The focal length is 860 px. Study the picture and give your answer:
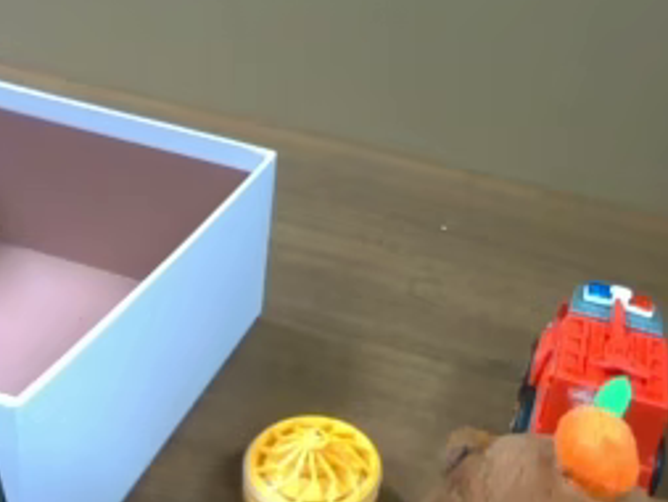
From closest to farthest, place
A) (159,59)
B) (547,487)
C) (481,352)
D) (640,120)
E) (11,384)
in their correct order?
1. (547,487)
2. (11,384)
3. (481,352)
4. (640,120)
5. (159,59)

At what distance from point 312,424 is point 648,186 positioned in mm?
352

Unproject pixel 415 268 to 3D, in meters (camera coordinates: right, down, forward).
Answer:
(0.049, 0.010, 0.505)

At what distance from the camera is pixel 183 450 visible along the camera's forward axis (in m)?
0.363

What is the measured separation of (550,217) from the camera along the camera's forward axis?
0.581 m

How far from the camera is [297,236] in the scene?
0.520 metres

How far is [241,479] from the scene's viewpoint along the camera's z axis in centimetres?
35.2

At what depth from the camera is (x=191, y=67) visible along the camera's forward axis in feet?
2.147

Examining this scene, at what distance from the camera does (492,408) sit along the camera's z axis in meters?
0.404

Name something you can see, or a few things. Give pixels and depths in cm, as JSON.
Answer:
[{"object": "red toy truck", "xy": [605, 368], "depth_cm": 32.5}, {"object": "yellow disc", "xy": [310, 479], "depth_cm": 32.4}]

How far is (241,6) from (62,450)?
0.418 m

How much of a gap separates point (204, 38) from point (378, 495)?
401 millimetres

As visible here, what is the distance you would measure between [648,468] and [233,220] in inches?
7.60

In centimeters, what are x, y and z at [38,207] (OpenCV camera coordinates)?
(-14.9, -2.3, 45.8)

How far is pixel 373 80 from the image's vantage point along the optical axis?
2.016ft

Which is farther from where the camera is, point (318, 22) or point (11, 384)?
point (318, 22)

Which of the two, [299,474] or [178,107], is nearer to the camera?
[299,474]

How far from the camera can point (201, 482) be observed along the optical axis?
0.349 m
